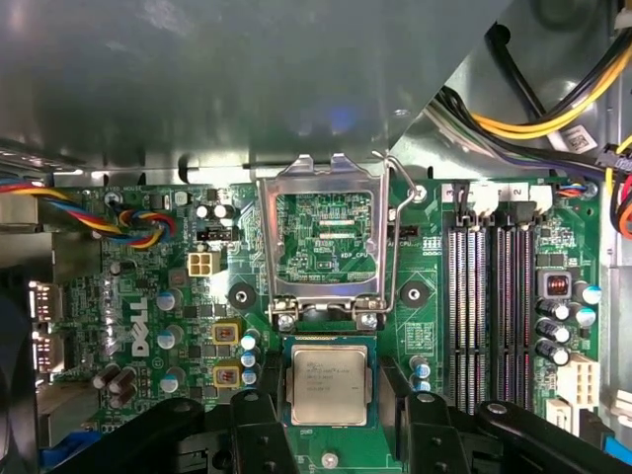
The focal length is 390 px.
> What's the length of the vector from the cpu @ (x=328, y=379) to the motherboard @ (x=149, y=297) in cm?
About 8.6 centimetres.
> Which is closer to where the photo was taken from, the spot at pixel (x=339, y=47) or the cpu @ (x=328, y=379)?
The spot at pixel (x=339, y=47).
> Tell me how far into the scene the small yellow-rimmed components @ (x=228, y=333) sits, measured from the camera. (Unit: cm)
About 16.5 centimetres.
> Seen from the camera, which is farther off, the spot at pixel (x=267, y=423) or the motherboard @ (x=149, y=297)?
The motherboard @ (x=149, y=297).
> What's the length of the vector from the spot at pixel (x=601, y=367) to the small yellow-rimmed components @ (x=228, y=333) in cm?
About 17.1 centimetres.
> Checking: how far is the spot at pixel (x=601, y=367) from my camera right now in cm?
About 17.9 centimetres.
